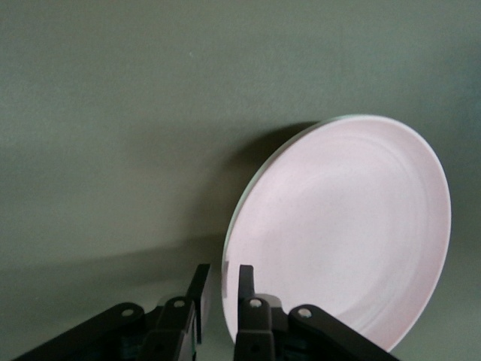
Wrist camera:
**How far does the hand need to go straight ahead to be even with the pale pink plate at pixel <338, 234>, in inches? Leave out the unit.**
2.1

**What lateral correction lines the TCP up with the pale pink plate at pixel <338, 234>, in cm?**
right: 8.1

